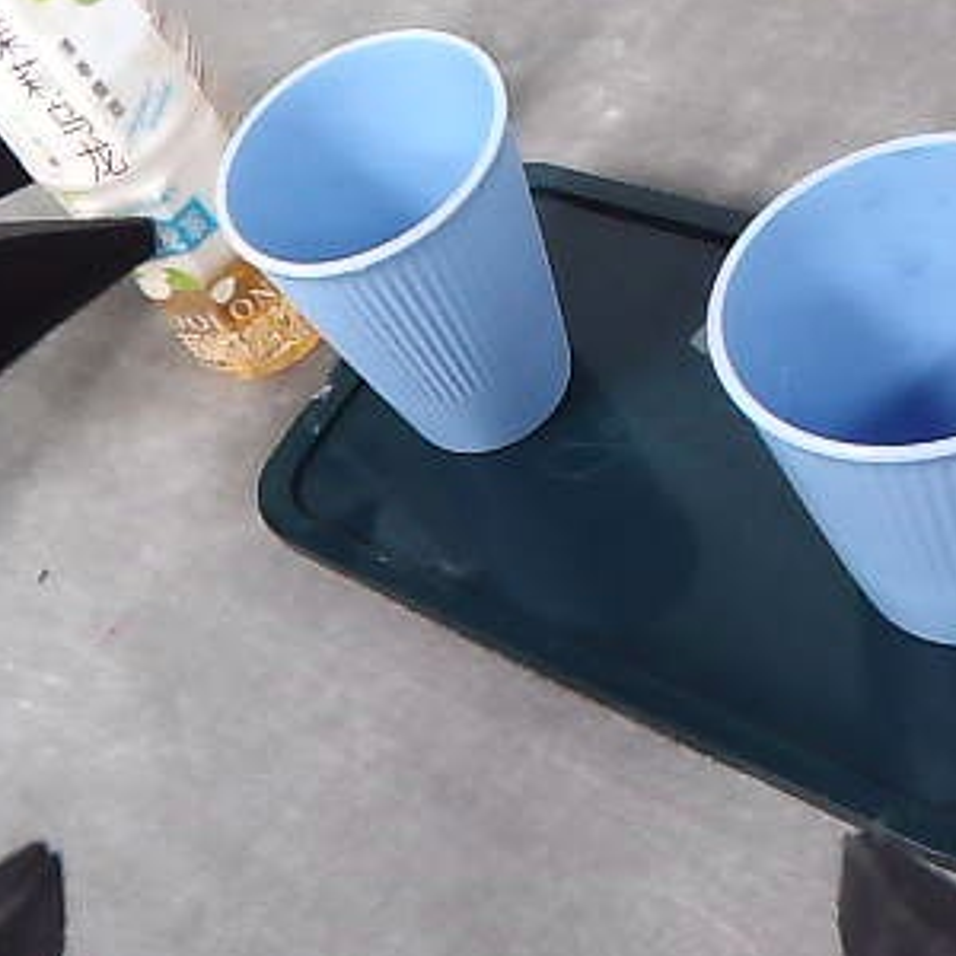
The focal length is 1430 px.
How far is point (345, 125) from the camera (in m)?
0.412
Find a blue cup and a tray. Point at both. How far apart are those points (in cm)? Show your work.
Blue cup: pixel (374, 180), depth ~ 42.2 cm
Tray: pixel (629, 552), depth ~ 41.4 cm
Gap in the image plane ~ 13.2 cm
Depth gap = 42.2 - 41.4 = 0.8 cm
Distance = sqrt(gap in the image plane**2 + depth gap**2) = sqrt(13.2**2 + 0.8**2) = 13.2 cm
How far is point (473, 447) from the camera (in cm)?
44.9
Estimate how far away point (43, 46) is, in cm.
39.6
